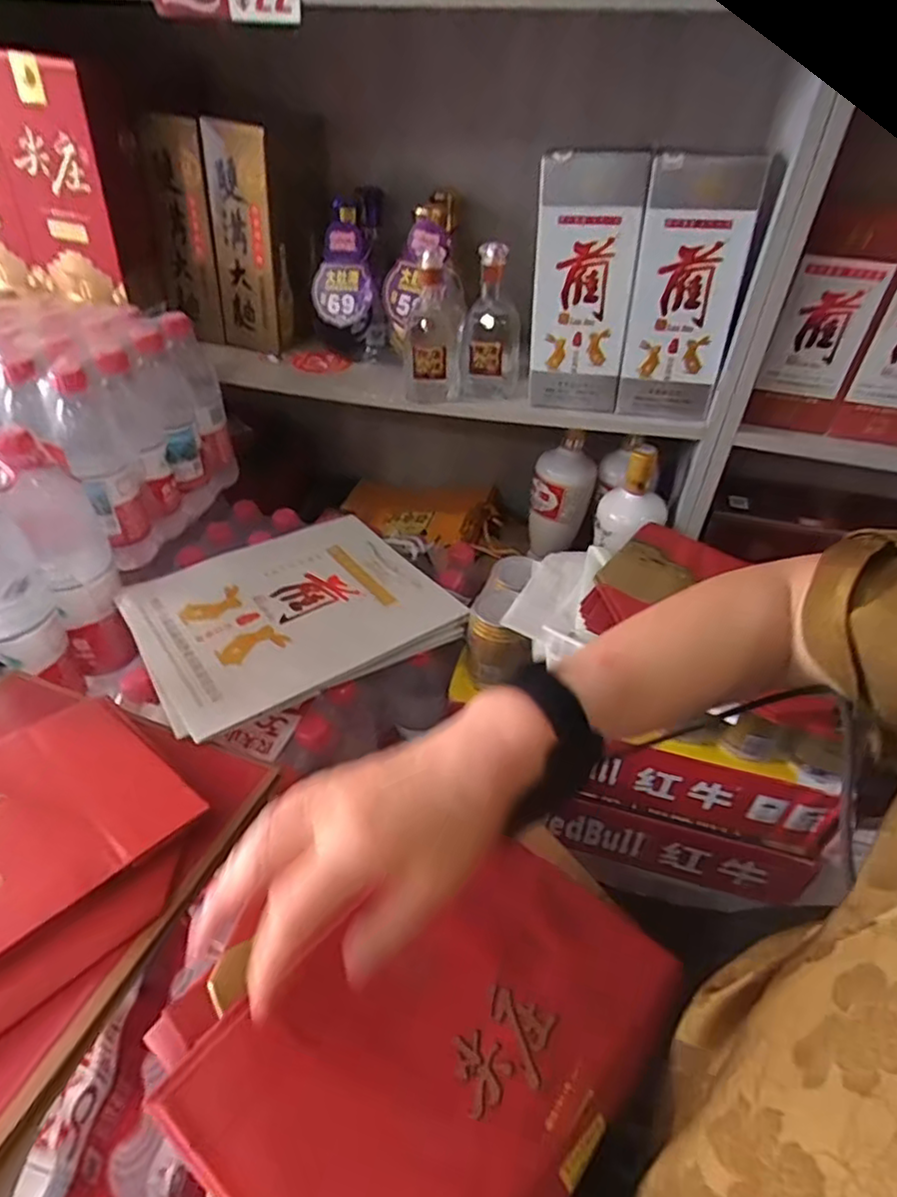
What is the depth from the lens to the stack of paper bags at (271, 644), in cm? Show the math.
Edges: (160, 705), (446, 590)
Real span across the line of sight ≈ 32.5 cm
Span in the image = √((446 - 160)² + (705 - 590)²) = 308 px
Focal length ≈ 640 px
Depth = focal length · real span / span in the image = 640 · 32.5 / 308 = 67.5 cm
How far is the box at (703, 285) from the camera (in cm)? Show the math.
Edges: (713, 155), (672, 417)
Real span across the line of sight ≈ 28.1 cm
Span in the image = √((713 - 672)² + (417 - 155)²) = 265 px
Depth = focal length · real span / span in the image = 640 · 28.1 / 265 = 67.9 cm
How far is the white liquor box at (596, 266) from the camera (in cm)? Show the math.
Edges: (596, 151), (571, 410)
Real span across the line of sight ≈ 27.9 cm
Span in the image = √((596 - 571)² + (410 - 151)²) = 260 px
Depth = focal length · real span / span in the image = 640 · 27.9 / 260 = 68.7 cm
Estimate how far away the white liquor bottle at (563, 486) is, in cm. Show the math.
Edges: (573, 429), (550, 554)
Real span across the line of sight ≈ 17.9 cm
Span in the image = √((573 - 550)² + (554 - 429)²) = 127 px
Depth = focal length · real span / span in the image = 640 · 17.9 / 127 = 90.2 cm
